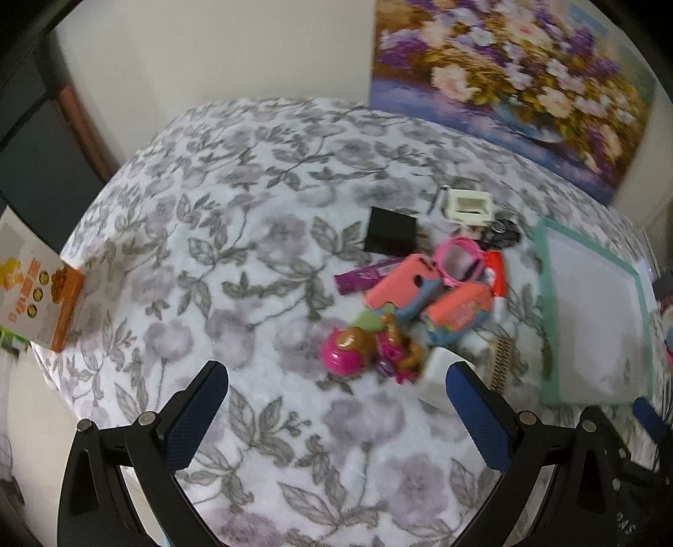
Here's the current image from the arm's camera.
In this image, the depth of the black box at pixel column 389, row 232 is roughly 242 millimeters.
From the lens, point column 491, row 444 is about 63 millimeters away.
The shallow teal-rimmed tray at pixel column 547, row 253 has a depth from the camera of 226 millimeters.
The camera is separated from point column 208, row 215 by 290 millimeters.
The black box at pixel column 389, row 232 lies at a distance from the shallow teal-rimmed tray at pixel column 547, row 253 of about 197 millimeters.
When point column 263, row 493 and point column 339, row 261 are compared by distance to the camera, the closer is point column 263, row 493.
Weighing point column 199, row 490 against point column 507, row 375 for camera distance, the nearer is point column 199, row 490.
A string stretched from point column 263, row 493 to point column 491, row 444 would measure 196 millimeters.
